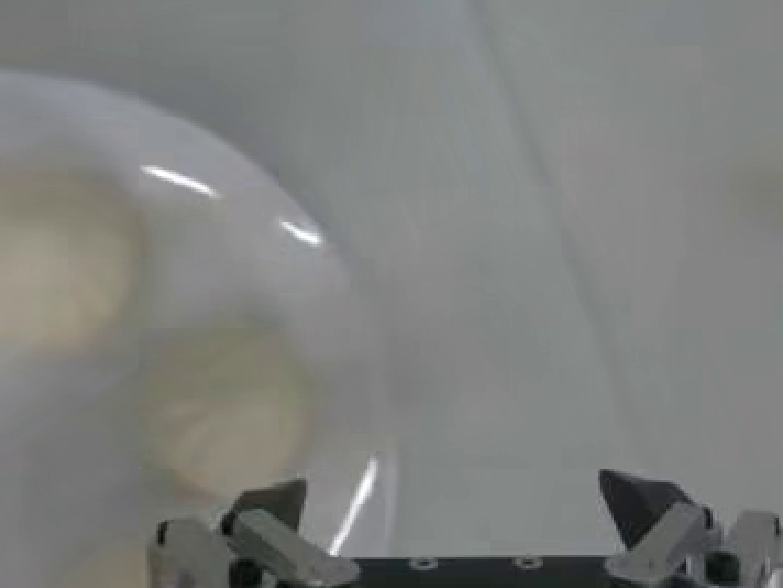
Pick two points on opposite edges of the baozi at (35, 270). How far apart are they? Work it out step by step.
Physical size ≈ 8.2 cm
Endpoints: (19, 349), (58, 168)
Size in pixels = sqrt((58 - 19)^2 + (349 - 168)^2) = 185 px
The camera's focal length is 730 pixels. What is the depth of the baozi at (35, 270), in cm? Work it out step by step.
Distance from the camera = focal length * physical size / size in pixels = 730 * 8.2 / 185 = 32.4 cm
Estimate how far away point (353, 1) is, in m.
0.454
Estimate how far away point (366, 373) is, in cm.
37.9
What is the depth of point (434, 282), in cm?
43.2
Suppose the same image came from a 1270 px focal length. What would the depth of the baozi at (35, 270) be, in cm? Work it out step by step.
Distance from the camera = focal length * physical size / size in pixels = 1270 * 8.2 / 185 = 56.3 cm
